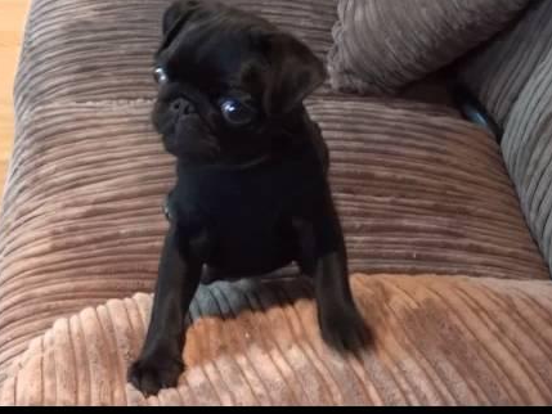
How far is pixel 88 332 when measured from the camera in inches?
40.4

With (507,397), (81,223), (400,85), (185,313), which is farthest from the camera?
(400,85)

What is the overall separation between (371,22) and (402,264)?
1.60 feet

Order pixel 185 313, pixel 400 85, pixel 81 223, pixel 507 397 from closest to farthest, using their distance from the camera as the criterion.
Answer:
pixel 507 397 → pixel 185 313 → pixel 81 223 → pixel 400 85

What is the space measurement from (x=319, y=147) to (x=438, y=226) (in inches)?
13.7

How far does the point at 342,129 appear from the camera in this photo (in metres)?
1.50

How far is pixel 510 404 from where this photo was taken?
2.80ft

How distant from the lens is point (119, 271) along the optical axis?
4.14 feet

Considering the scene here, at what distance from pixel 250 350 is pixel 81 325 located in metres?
0.21

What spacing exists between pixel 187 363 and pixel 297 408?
0.17m

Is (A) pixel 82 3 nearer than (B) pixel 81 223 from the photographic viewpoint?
No

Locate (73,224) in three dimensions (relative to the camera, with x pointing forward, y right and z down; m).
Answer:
(1.32, -0.29, 0.02)

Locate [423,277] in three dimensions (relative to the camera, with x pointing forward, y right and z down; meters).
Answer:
(1.12, 0.18, 0.08)

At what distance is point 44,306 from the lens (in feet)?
3.98

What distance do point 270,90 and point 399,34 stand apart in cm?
67

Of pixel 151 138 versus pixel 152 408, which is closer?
pixel 152 408

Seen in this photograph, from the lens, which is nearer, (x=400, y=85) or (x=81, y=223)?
(x=81, y=223)

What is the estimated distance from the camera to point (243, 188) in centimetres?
102

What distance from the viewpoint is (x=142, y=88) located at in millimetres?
1579

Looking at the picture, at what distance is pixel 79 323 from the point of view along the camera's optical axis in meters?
1.05

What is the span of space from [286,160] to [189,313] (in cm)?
21

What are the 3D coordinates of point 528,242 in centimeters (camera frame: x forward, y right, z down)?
(142, 38, 5)

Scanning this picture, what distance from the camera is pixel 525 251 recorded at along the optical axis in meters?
1.40
